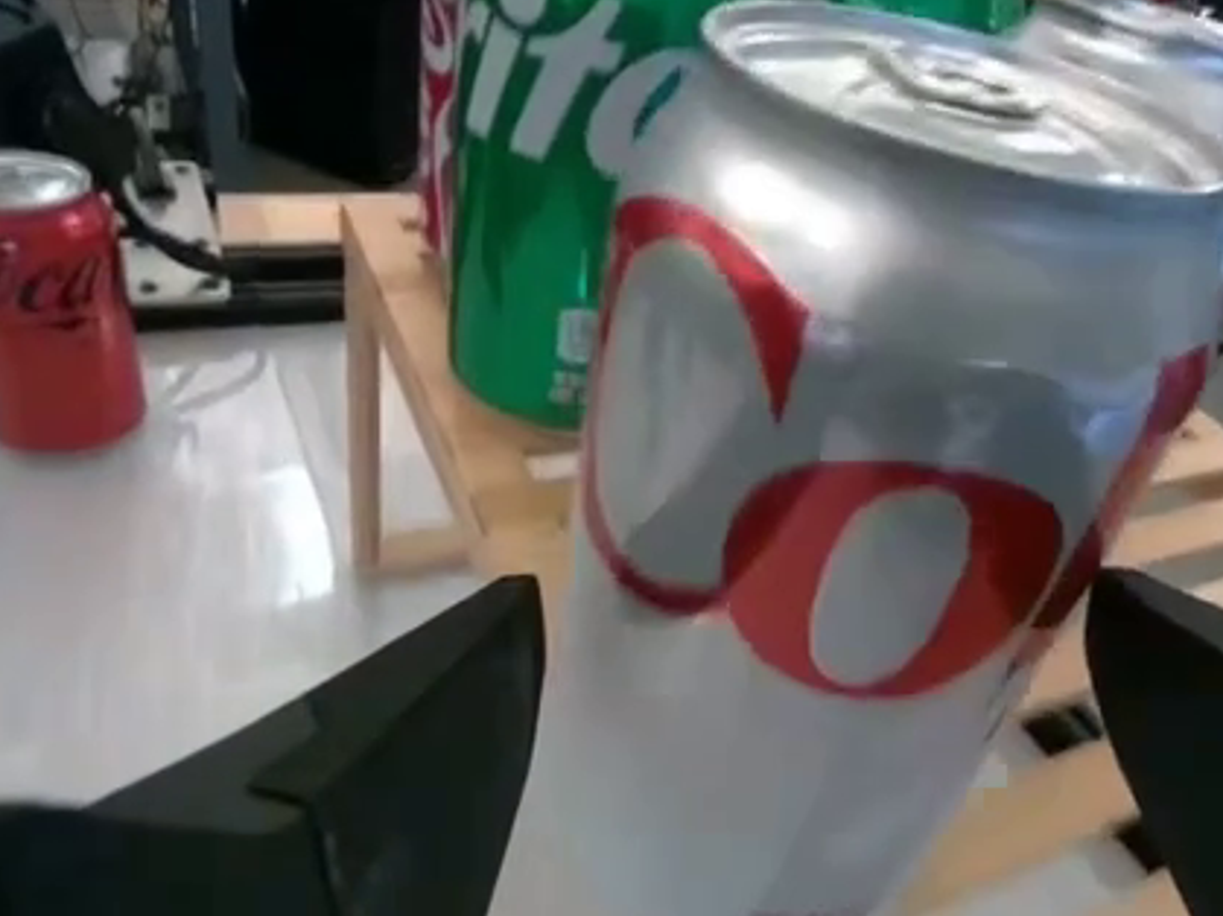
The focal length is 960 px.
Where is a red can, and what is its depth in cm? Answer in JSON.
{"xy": [16, 211], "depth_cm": 36.6}
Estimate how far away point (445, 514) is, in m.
0.455
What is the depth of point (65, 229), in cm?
37.8
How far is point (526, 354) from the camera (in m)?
0.217
